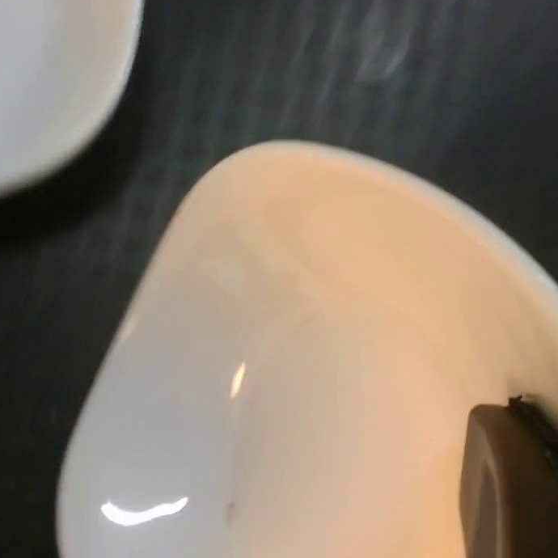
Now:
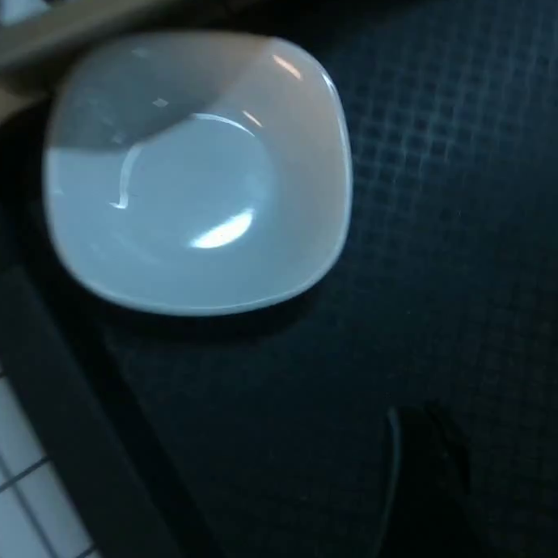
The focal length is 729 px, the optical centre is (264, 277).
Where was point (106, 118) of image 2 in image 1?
out of view
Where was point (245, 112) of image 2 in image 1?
out of view
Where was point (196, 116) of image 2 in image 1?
out of view
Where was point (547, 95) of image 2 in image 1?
out of view
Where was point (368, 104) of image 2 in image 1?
out of view
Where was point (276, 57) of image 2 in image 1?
out of view
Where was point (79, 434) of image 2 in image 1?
out of view
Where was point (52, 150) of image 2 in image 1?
out of view
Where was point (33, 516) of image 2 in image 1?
out of view
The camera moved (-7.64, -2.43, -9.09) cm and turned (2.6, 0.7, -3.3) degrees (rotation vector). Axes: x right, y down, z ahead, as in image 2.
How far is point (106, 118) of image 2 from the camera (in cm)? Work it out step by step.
Match in image 1: out of view, so can't triangulate
Depth: about 31.3 cm
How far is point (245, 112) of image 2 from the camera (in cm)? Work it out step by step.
Match in image 1: out of view, so can't triangulate
Depth: about 32.6 cm
